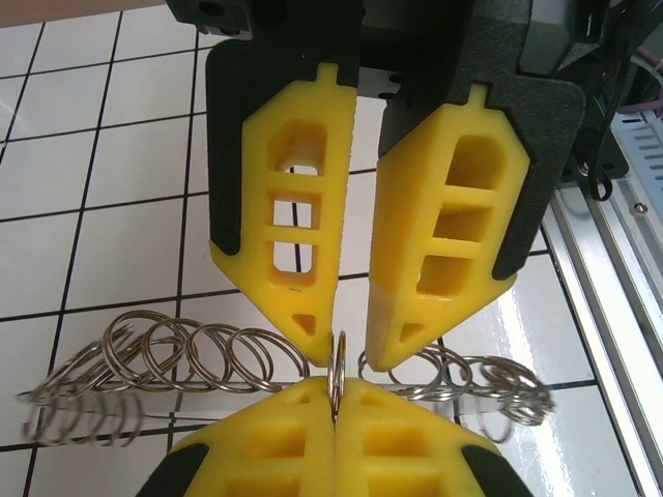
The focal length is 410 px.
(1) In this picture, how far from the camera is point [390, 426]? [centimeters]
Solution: 7
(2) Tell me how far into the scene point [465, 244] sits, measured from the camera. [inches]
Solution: 3
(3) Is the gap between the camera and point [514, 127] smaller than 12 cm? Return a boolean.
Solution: true
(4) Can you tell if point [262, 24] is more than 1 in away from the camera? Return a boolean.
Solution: true
